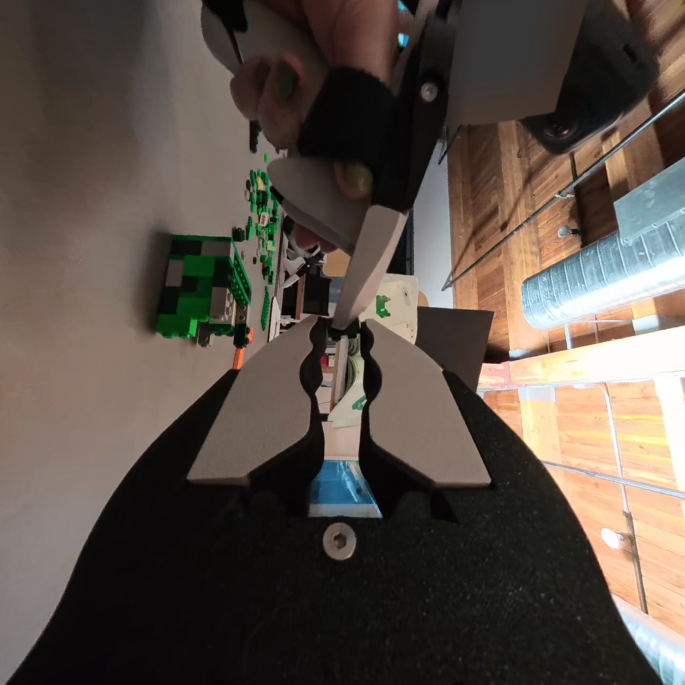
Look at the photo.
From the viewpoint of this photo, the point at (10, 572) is 0.08 m away.
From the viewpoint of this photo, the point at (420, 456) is 0.07 m away.
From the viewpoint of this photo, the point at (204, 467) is 0.06 m away.
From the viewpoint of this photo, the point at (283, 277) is 0.78 m away.
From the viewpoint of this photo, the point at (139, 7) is 0.12 m away.
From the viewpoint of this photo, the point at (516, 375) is 2.88 m away.
